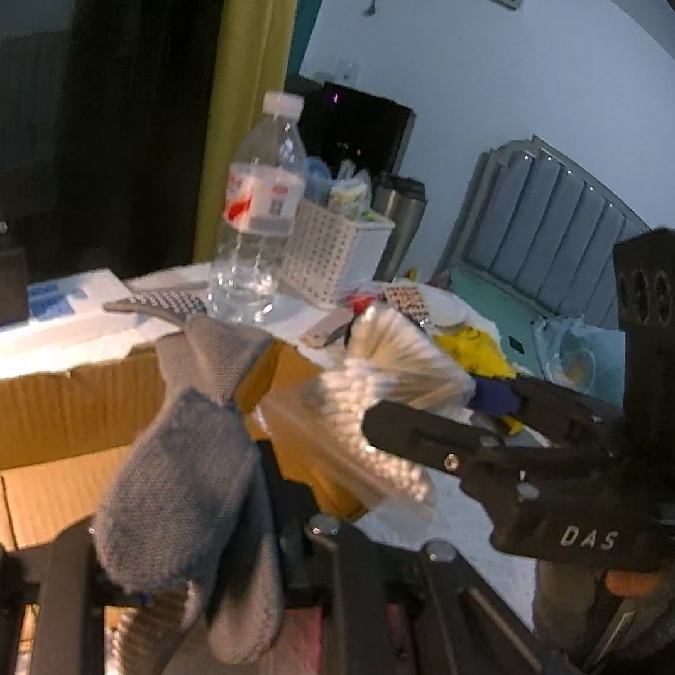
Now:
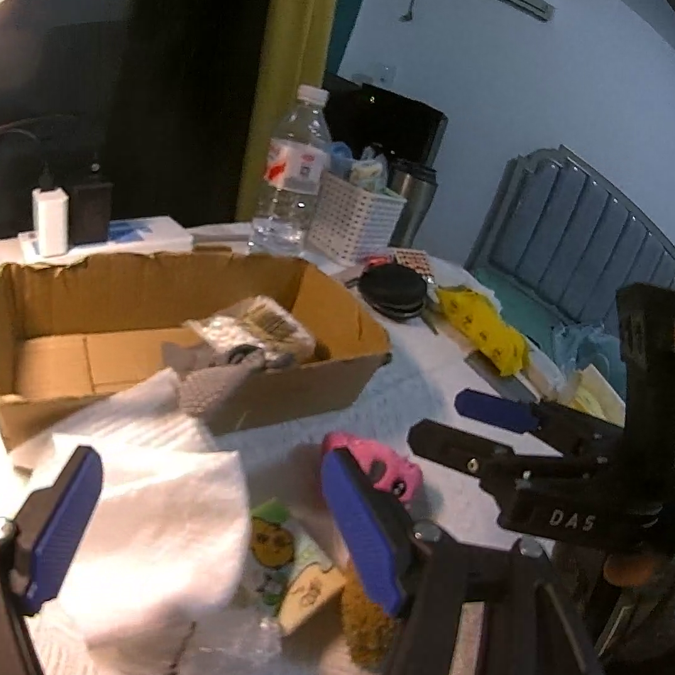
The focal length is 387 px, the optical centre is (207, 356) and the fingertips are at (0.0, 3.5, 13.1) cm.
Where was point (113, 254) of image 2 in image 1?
[21, 372]
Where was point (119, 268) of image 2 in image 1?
[28, 394]
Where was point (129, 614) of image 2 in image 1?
out of view
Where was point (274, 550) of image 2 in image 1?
out of view
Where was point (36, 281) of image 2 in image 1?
out of view
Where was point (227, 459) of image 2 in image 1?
out of view
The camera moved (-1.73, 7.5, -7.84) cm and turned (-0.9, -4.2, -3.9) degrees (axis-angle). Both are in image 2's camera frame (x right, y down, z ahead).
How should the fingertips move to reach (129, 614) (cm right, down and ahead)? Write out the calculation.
Same point in image 1: out of view, so can't triangulate
Estimated depth ≈ 11.2 cm
Right of the camera ≈ -2.7 cm
Down from the camera ≈ 9.1 cm
Offset = (right, down, depth) - fingertips = (-2.7, 9.1, 11.2) - (0.0, 3.5, 13.1) = (-2.7, 5.6, -1.9) cm
Would closing now pinch that exact spot? no
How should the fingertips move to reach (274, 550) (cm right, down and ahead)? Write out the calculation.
Same point in image 1: out of view, so can't triangulate
Estimated depth ≈ 16.9 cm
Right of the camera ≈ 3.2 cm
Down from the camera ≈ 9.5 cm
Offset = (right, down, depth) - fingertips = (3.2, 9.5, 16.9) - (0.0, 3.5, 13.1) = (3.2, 6.0, 3.8) cm
Would closing now pinch that exact spot? no
